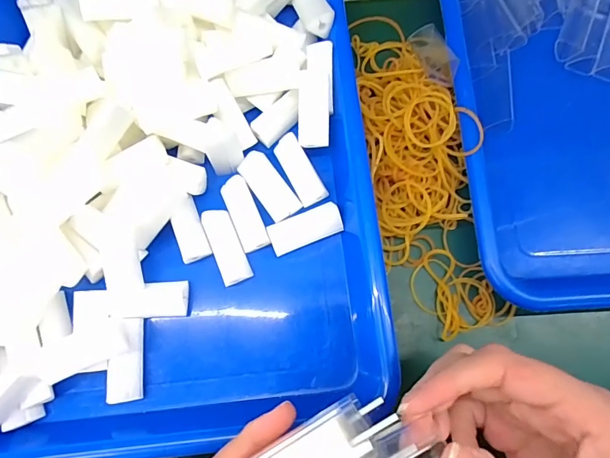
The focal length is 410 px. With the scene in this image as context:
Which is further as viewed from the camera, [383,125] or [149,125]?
[383,125]

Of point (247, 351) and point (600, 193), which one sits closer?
point (247, 351)

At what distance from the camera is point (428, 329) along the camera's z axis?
10.04 inches

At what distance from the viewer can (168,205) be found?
24.8 cm

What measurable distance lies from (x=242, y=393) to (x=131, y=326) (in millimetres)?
75

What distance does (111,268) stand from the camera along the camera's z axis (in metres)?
0.24

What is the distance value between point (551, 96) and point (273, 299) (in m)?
0.23

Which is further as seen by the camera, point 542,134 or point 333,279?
point 542,134

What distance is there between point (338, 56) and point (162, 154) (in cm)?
12.8

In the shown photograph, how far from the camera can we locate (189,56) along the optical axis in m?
0.25

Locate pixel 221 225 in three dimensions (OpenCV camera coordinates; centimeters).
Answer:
(-5.2, -0.2, 25.5)

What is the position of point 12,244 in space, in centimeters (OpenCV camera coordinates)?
(-16.7, 0.9, 23.4)

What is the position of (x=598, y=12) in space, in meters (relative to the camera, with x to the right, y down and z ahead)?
(0.205, -0.151, 0.287)

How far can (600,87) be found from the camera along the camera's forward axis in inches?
11.33

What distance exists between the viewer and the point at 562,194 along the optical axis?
0.889 feet

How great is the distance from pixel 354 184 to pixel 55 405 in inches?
8.51

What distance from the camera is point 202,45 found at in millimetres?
260

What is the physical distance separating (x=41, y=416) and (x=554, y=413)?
25.8cm

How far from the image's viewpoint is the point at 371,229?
0.780 ft

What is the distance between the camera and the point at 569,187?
273mm

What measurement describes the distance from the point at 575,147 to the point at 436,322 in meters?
0.16
